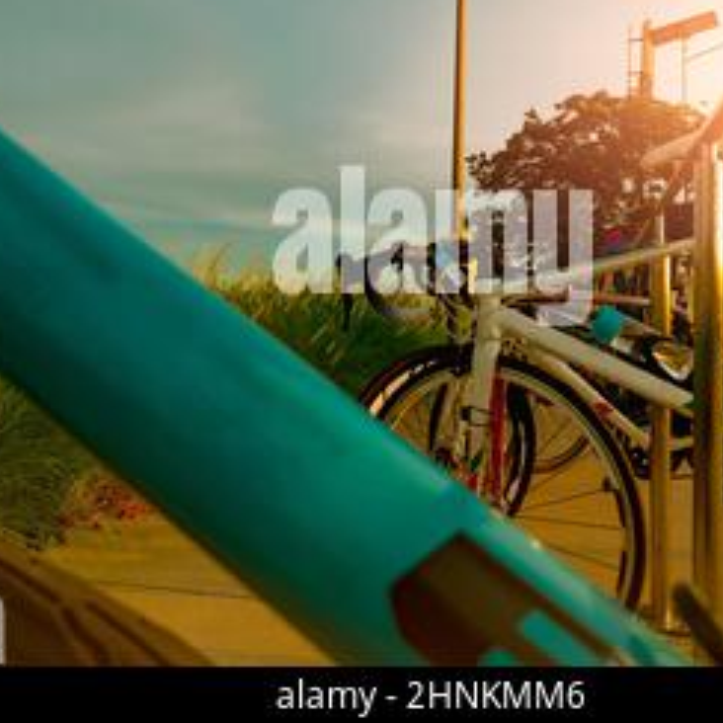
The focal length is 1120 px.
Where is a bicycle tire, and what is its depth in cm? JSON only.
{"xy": [582, 413], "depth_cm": 218.4}
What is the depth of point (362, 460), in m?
0.823
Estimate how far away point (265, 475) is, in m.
0.817
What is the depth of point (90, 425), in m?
0.843
